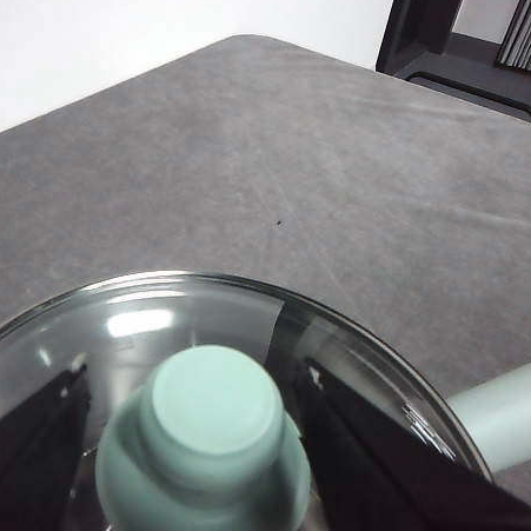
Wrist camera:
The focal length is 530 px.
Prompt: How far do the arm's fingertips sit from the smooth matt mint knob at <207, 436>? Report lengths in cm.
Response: 2.2 cm

